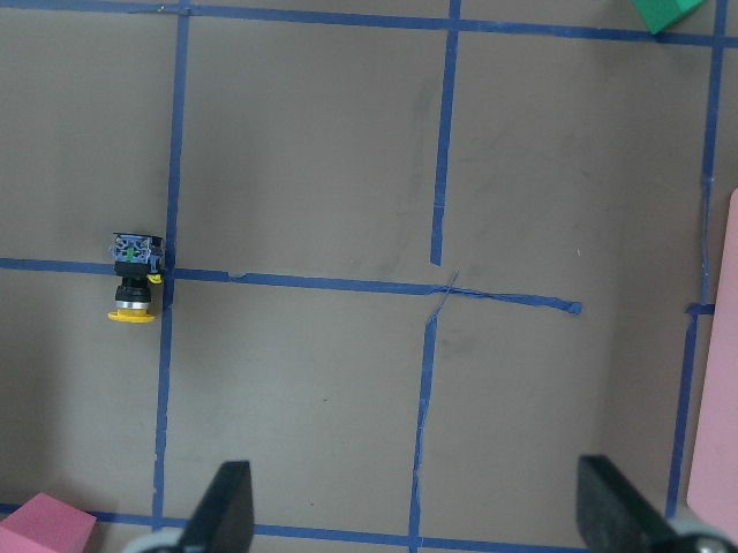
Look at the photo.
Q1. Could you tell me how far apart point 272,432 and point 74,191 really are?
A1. 290 millimetres.

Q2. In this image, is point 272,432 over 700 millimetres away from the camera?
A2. No.

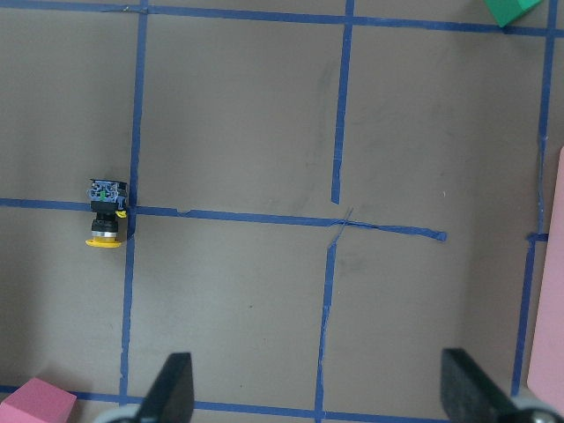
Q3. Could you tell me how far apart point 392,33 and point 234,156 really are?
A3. 235 millimetres.

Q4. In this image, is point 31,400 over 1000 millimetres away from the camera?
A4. No.

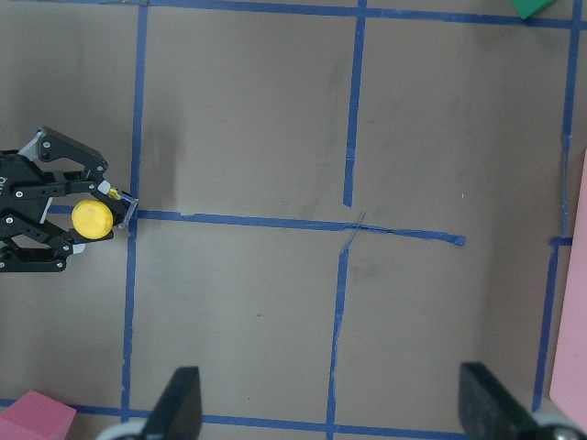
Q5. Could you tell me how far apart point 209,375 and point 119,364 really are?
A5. 106 millimetres.

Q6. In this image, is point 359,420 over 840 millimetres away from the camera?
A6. No.

